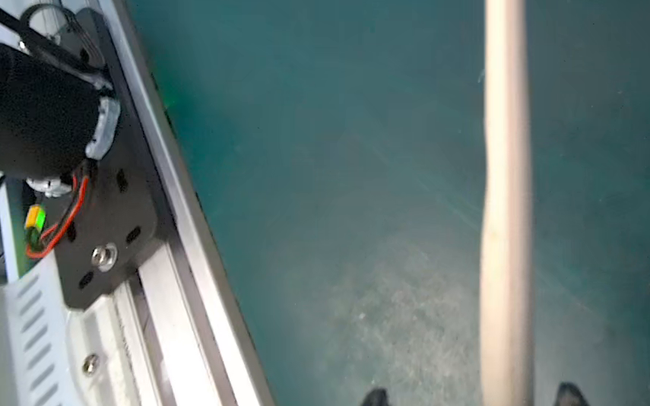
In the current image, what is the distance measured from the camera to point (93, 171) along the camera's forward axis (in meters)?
0.342

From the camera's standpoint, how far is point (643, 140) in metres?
0.179

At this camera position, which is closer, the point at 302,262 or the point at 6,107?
the point at 302,262

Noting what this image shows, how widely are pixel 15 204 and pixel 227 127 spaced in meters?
0.168

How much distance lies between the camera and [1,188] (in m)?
0.407

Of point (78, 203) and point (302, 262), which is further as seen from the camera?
point (78, 203)

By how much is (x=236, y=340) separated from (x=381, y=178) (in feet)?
0.321

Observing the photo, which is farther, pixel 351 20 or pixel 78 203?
pixel 78 203

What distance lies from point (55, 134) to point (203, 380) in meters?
0.149

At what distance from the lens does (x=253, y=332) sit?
10.59 inches

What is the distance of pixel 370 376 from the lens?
0.228 meters

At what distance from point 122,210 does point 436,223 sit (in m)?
0.183

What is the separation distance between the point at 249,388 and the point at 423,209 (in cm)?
10.8

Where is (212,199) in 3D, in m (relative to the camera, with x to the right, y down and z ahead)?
(-0.056, -0.004, 0.307)

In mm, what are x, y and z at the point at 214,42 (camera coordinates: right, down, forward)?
(-65, -96, 341)

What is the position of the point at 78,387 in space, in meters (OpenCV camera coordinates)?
(-0.118, 0.084, 0.319)

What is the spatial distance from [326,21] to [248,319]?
6.00 inches

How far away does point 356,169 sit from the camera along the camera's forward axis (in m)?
0.256

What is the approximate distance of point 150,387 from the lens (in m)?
0.295

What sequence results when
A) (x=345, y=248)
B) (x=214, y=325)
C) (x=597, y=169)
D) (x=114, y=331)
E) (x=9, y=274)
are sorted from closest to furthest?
(x=597, y=169), (x=345, y=248), (x=214, y=325), (x=114, y=331), (x=9, y=274)

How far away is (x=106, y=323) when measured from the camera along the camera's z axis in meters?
0.321

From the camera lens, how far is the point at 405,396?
0.710ft

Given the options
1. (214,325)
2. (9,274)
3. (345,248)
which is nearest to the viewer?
(345,248)
